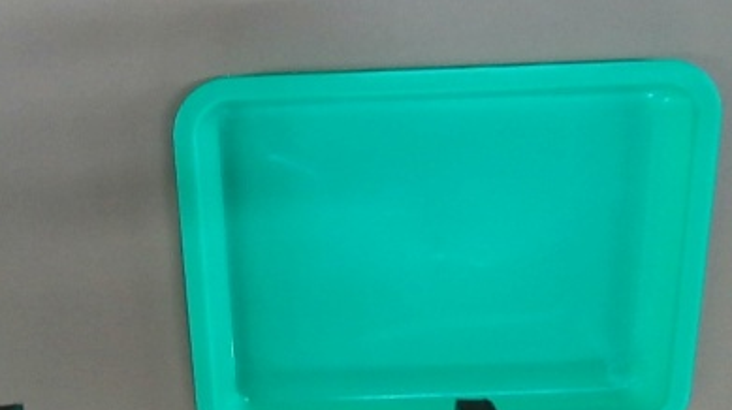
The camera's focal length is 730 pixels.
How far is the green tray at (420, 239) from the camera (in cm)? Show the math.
Physical size ~ 33.1 cm
Opposite edges: (185, 268), (704, 248)
Size in pixels = sqrt((704 - 185)**2 + (268 - 248)**2) = 519 px
Distance from the camera = focal length * physical size / size in pixels = 730 * 33.1 / 519 = 46.6 cm
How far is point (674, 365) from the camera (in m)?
0.480
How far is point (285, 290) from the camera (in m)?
0.499
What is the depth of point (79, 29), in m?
0.454
